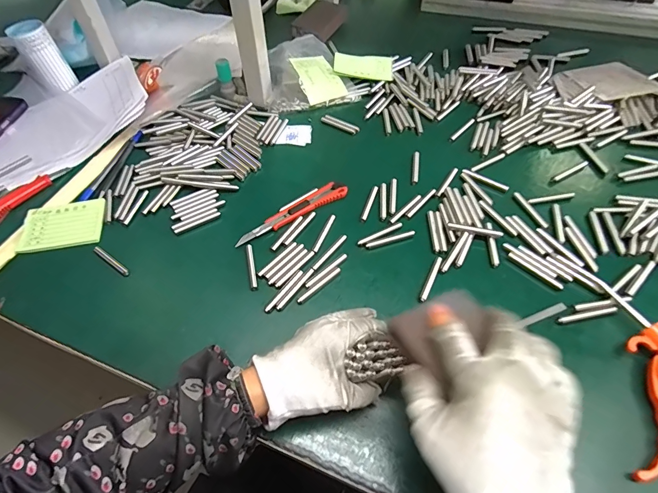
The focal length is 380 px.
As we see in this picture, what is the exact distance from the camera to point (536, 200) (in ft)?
1.569

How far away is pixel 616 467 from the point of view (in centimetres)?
31.5

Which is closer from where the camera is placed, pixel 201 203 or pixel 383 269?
pixel 383 269

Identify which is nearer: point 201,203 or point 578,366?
point 578,366

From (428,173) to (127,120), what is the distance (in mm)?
431

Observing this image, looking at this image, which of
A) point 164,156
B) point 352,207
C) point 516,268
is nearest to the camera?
point 516,268

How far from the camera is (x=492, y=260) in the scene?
420 millimetres

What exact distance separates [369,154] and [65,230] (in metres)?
0.409

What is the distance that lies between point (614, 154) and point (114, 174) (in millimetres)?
685

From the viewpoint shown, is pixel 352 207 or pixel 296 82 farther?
pixel 296 82

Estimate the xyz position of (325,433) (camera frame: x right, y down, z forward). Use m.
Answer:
(-0.004, 0.158, 0.318)

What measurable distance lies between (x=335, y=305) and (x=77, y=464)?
0.246 metres

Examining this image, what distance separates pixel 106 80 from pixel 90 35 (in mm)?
72

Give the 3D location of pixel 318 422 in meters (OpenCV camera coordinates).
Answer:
(-0.010, 0.152, 0.325)

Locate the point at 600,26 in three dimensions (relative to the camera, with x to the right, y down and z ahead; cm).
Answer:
(49.7, -40.5, 73.4)

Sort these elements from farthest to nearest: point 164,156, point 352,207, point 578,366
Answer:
point 164,156 → point 352,207 → point 578,366

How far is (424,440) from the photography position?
0.241 m

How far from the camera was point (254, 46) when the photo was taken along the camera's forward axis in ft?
1.758

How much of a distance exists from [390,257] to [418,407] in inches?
7.79

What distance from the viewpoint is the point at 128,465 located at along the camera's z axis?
0.247 m

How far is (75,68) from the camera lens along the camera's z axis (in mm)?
654

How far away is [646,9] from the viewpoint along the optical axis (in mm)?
741

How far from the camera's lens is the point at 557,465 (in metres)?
0.228
